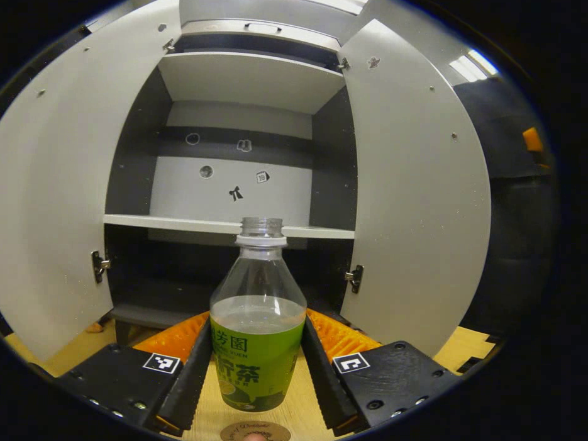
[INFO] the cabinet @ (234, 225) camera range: 29.3 centimetres.
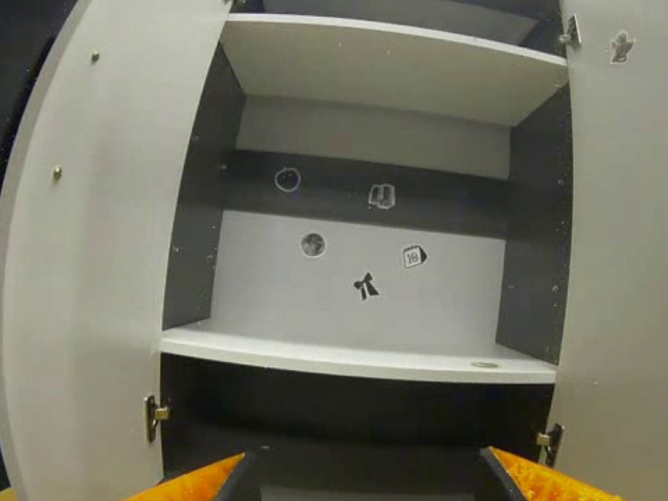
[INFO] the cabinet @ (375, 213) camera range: 72.4 centimetres.
